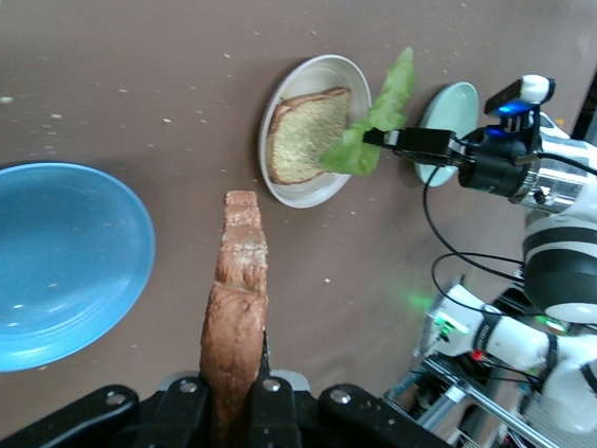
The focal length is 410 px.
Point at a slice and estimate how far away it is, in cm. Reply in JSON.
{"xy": [307, 122], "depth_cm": 51.7}
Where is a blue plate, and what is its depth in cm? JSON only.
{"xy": [39, 251], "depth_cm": 36.5}
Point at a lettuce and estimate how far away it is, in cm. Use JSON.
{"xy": [349, 156], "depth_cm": 53.5}
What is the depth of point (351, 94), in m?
0.556
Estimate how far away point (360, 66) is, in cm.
56.6
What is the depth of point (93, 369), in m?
0.457
